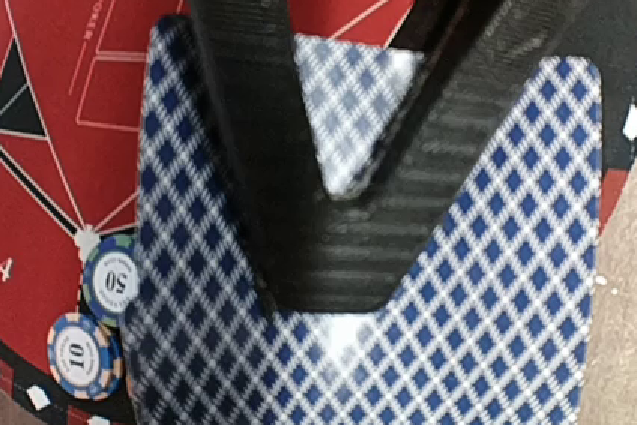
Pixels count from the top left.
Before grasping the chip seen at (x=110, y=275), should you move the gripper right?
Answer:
no
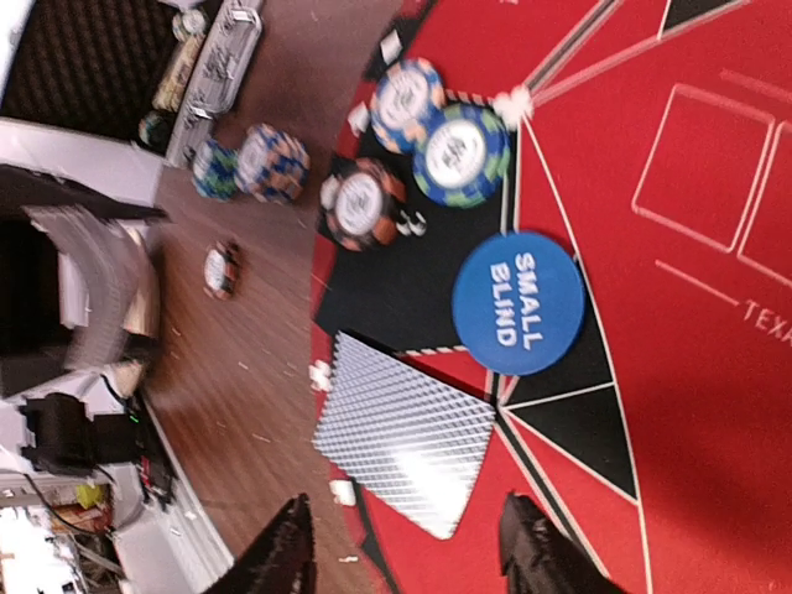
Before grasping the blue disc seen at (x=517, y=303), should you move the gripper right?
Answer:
yes
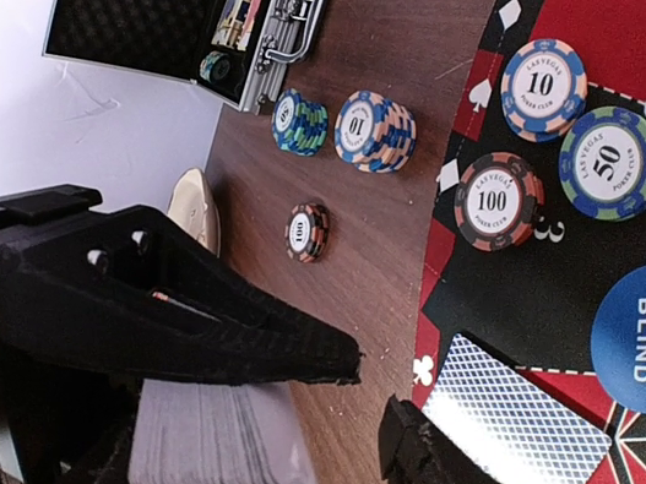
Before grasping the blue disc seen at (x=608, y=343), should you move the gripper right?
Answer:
yes
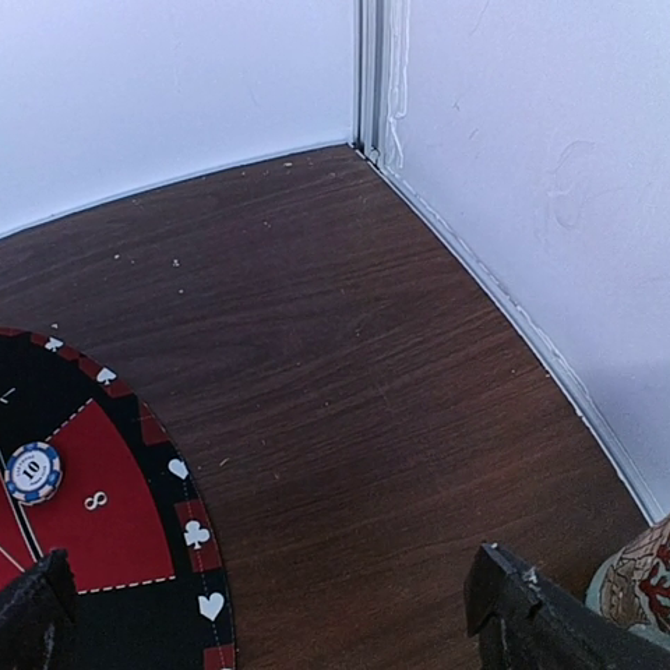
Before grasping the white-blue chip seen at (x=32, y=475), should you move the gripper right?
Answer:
no
